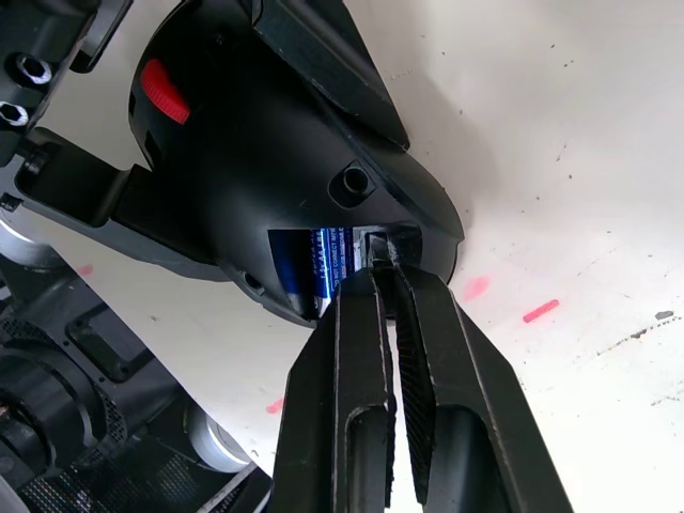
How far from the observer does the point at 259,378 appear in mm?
169

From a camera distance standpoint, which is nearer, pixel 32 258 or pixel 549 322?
pixel 549 322

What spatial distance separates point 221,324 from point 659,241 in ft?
0.478

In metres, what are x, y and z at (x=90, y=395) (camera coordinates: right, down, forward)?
(-0.201, 0.115, 0.333)

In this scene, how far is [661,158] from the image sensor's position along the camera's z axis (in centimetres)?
10.5

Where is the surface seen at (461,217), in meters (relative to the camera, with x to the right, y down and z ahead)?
(0.035, -0.011, 0.123)

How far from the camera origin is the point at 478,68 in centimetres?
10.8

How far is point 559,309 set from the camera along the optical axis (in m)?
0.125

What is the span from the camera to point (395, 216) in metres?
0.105

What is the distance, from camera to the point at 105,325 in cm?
35.4

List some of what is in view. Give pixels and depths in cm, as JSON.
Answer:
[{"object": "tiny receiver", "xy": [381, 245], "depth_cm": 11.5}]

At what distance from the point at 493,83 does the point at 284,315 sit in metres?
0.088

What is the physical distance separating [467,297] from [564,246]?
32 mm

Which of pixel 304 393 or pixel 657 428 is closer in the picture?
pixel 304 393

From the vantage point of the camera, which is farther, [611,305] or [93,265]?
[93,265]

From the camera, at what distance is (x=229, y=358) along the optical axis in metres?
0.169

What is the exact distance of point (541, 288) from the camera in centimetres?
12.5
